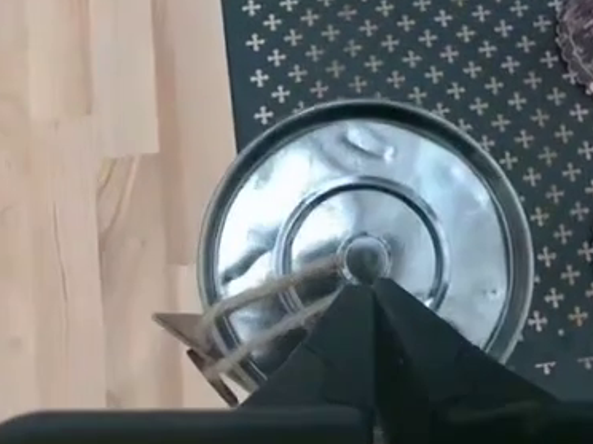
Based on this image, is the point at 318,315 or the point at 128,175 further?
the point at 128,175

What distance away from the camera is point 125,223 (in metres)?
0.36

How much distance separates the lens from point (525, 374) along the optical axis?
7.61 inches

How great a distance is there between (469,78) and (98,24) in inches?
11.19

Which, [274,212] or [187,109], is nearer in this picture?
[274,212]

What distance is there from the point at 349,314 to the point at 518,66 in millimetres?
169

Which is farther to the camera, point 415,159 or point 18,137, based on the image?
point 18,137

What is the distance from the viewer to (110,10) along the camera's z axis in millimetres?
377

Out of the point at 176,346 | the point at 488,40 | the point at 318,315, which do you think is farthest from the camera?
the point at 176,346

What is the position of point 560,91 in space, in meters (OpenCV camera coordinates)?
(0.109, -0.054, 0.206)

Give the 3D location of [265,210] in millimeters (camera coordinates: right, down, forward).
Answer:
(-7, -3, 122)

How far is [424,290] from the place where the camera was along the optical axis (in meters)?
0.12

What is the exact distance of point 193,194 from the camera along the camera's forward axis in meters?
0.35

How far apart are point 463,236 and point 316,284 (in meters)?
0.04

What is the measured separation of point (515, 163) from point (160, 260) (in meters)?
0.24

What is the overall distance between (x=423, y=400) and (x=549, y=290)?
152mm

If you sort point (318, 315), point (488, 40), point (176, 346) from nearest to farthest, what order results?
point (318, 315) < point (488, 40) < point (176, 346)

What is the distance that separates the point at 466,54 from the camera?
0.693ft

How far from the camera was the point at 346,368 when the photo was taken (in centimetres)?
6.7

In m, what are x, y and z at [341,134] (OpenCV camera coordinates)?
(0.011, -0.021, 0.122)

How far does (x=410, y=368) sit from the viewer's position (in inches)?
2.89

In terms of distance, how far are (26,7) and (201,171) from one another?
0.18m

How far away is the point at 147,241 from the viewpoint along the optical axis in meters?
0.35
